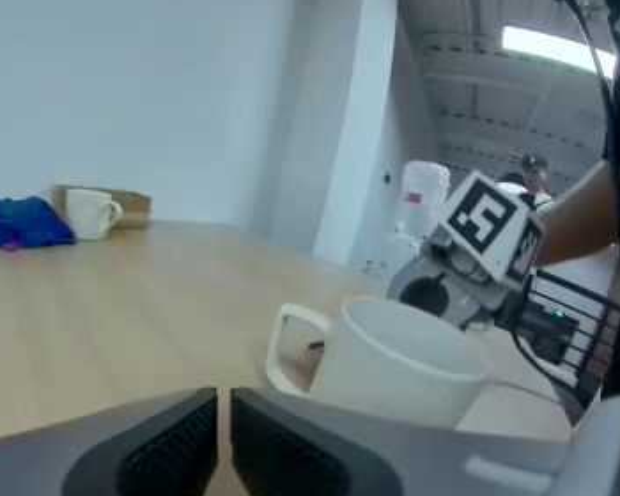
The crumpled blue cloth at 7,222 is at a depth of 9.1 inches.
Point 374,348 is at a depth of 5.2 inches.
Point 158,158 is at a depth of 25.9 inches.
